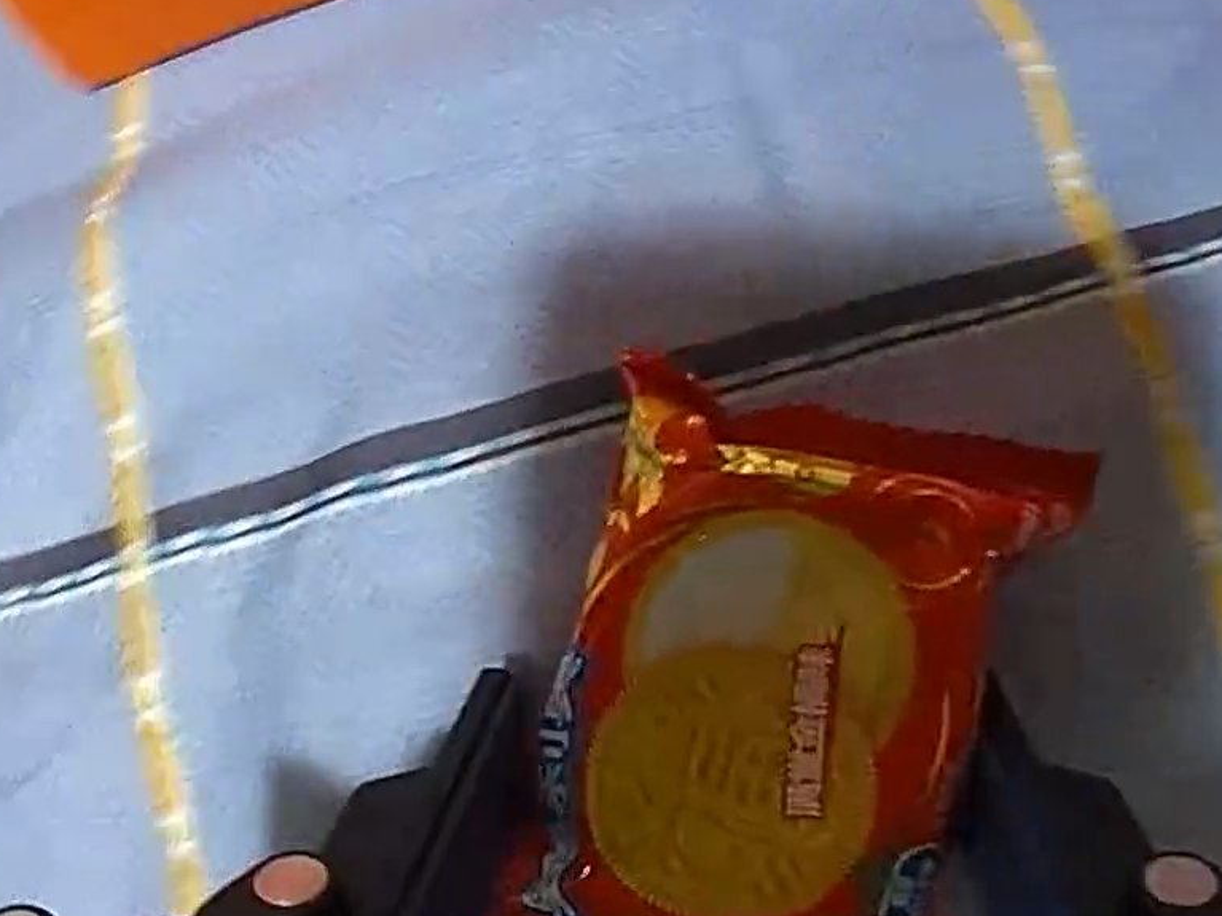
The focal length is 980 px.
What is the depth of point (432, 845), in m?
0.09
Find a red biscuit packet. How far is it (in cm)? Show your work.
Pixel: (755, 728)
Endpoints: (556, 680), (956, 776)
Apparent size = sqrt((956 - 556)^2 + (776 - 680)^2) = 411 px
Actual size ≈ 4.6 cm
Distance = focal length * actual size / apparent size = 980 * 4.6 / 411 = 11.0 cm
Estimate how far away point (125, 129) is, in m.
0.15
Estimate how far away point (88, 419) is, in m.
0.13
